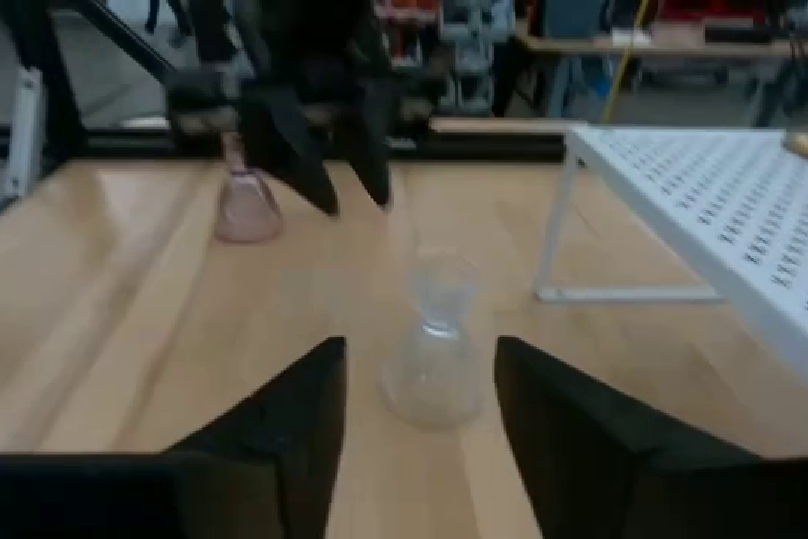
In camera coordinates, the white perforated stand at <744, 204> has a depth of 9.2 inches.
Lining my fingers up with the white perforated stand at <744, 204> takes a sideways move of 6.7 inches to the right.
